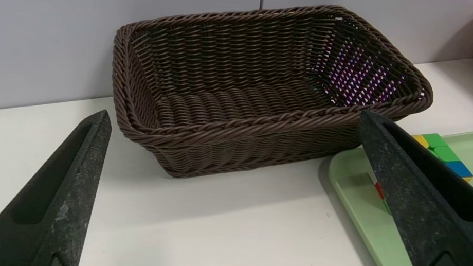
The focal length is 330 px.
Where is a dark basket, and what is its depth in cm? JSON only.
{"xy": [247, 87], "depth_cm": 46.1}
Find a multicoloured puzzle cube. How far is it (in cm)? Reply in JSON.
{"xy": [432, 141], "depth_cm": 31.9}
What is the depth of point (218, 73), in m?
0.44
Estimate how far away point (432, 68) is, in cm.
51.2
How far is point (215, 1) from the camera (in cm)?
40.1
